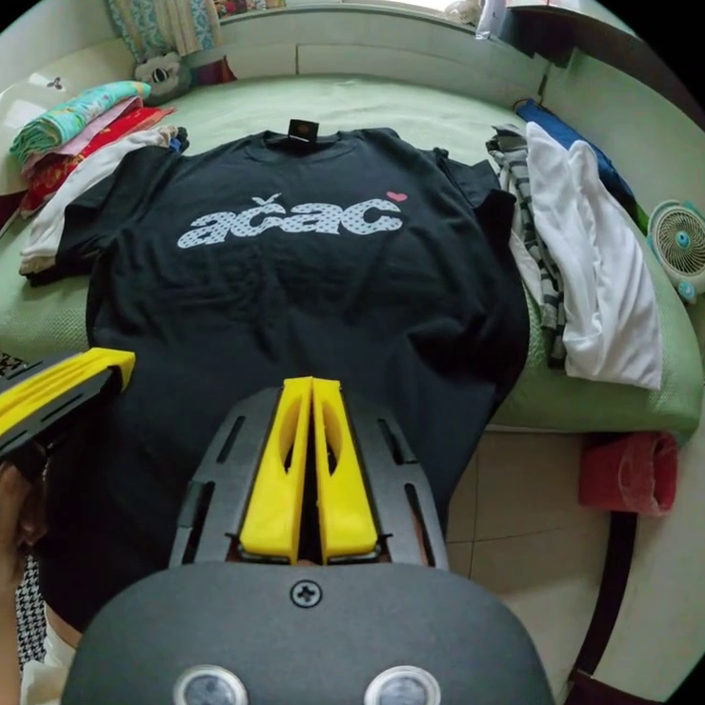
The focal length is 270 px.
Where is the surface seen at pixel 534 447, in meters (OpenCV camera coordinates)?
(0.738, 0.342, 0.889)

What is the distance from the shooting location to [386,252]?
0.35 m

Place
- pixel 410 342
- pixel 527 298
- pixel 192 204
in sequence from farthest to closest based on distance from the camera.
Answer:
pixel 192 204, pixel 527 298, pixel 410 342

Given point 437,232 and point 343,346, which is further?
point 437,232

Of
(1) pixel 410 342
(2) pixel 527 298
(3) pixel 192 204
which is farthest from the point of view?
(3) pixel 192 204

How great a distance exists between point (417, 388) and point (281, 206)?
0.36m

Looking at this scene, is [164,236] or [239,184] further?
[239,184]

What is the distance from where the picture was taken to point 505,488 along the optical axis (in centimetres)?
80.6

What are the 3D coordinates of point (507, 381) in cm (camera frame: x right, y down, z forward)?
(20.5, 3.2, 32.2)

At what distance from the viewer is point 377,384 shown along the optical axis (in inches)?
10.05

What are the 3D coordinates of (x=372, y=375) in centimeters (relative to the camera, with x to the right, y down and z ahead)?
(2.0, 2.2, 26.2)

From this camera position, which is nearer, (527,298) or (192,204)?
(527,298)

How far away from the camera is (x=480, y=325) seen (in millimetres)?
317

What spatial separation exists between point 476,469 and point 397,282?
31.25 inches

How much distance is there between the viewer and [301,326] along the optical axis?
299 millimetres

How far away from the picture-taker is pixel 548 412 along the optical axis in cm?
35.6

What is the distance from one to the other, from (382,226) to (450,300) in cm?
15.4

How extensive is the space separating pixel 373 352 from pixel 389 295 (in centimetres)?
8.6

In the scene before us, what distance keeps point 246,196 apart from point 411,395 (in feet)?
1.45

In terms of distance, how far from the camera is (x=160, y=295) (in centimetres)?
32.3

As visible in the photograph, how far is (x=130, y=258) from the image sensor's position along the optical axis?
1.133 ft

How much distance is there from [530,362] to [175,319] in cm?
48.4

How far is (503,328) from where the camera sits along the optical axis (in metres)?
0.32
